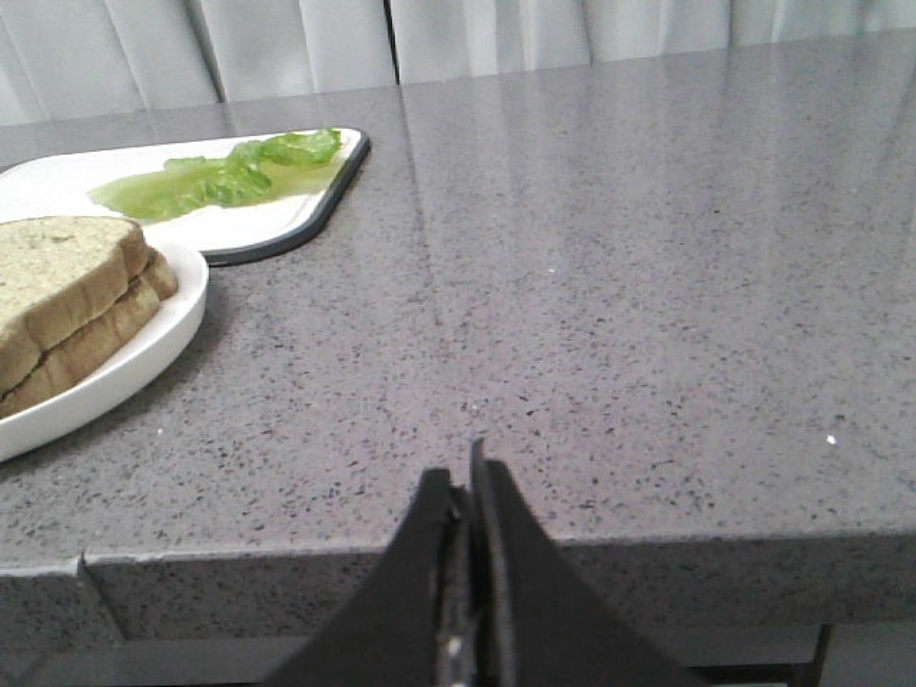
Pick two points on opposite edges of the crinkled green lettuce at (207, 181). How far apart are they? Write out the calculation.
Physical size ≈ 14.6 cm
Edges: (100, 204), (334, 155)
Apparent size = √((334 - 100)² + (204 - 155)²) = 239 px
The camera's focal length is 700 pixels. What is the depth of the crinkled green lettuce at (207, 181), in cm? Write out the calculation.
Distance from the camera = focal length × physical size / apparent size = 700 × 14.6 / 239 = 42.8 cm
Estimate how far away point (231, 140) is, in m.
0.598
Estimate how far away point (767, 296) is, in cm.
29.4
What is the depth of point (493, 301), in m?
0.317
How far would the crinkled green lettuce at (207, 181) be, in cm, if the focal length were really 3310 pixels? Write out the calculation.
Distance from the camera = focal length × physical size / apparent size = 3310 × 14.6 / 239 = 202.2 cm
